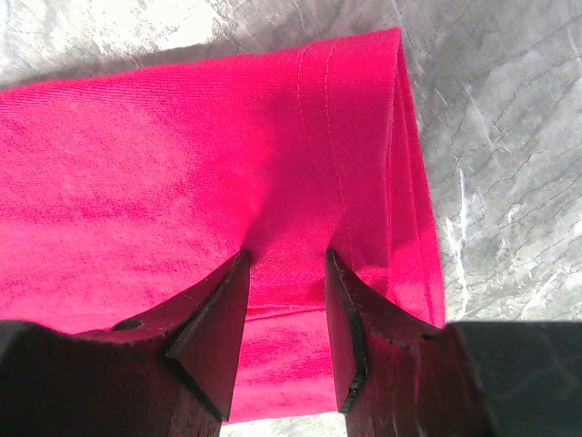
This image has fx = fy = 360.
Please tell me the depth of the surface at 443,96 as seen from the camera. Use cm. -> Roughly 10.7 centimetres.
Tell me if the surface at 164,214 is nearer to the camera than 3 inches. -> No
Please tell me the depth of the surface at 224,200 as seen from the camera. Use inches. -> The camera is 5.4 inches from the surface at 224,200.
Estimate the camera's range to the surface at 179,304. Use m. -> 0.091 metres.
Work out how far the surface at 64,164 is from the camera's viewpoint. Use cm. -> Estimated at 12.8 centimetres.
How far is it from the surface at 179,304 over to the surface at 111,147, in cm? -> 6.6 centimetres
